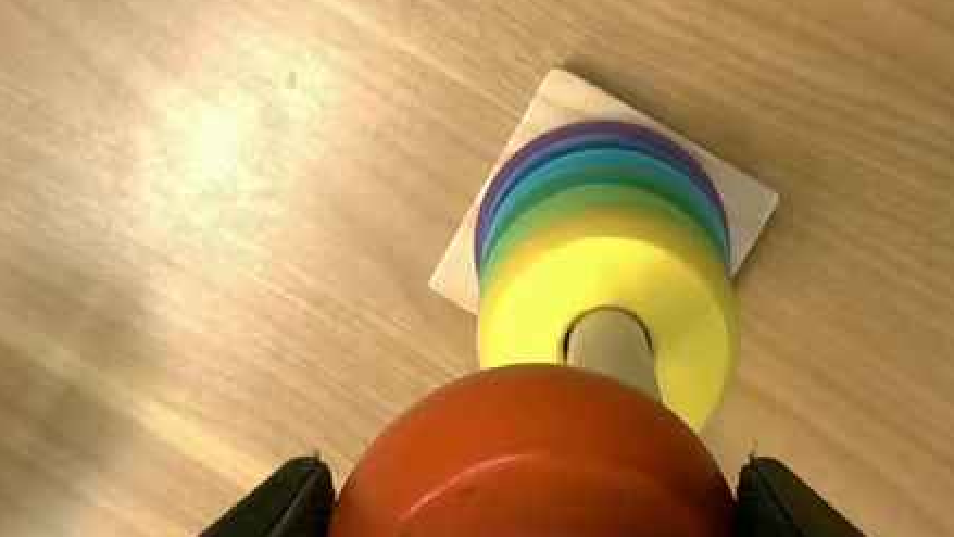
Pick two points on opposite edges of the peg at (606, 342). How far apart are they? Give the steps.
True size: about 1.6 cm
Edges: (572, 329), (654, 361)
Apparent size = sqrt((654 - 572)^2 + (361 - 329)^2) = 88 px
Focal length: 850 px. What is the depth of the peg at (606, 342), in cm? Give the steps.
Depth = focal length * true size / apparent size = 850 * 1.6 / 88 = 15.5 cm
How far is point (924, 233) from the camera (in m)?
0.285
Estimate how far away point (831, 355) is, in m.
0.292
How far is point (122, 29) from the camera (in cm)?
29.1
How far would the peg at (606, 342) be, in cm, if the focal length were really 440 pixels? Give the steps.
Depth = focal length * true size / apparent size = 440 * 1.6 / 88 = 8.0 cm
